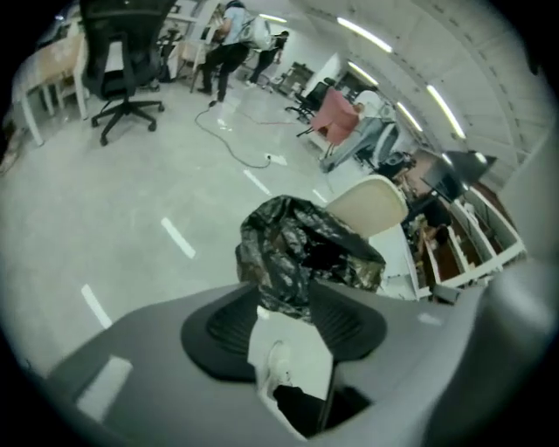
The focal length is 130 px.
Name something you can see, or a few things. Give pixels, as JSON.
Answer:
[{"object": "bag", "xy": [302, 254]}]

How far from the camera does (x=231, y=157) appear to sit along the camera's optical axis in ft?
3.00

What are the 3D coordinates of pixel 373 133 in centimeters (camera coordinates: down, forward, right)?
(-98.7, 115.7, 104.6)

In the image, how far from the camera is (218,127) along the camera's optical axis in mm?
1022

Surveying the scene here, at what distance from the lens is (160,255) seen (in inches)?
17.14

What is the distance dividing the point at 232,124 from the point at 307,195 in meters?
1.07

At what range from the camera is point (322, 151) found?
7.059ft

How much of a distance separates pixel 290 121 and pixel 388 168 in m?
3.10

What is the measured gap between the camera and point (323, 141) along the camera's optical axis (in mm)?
2593

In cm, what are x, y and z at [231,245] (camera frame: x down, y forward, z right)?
(13.0, 62.8, -25.1)

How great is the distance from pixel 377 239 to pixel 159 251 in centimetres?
177.9

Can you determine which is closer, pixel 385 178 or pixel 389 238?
pixel 385 178

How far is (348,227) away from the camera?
34.7 cm

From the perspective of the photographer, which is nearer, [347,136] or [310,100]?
[347,136]

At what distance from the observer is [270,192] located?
947 mm

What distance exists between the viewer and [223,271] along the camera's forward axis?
55.2cm

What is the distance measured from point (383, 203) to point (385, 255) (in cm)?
113.6

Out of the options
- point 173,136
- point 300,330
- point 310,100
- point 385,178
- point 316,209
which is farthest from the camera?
point 310,100
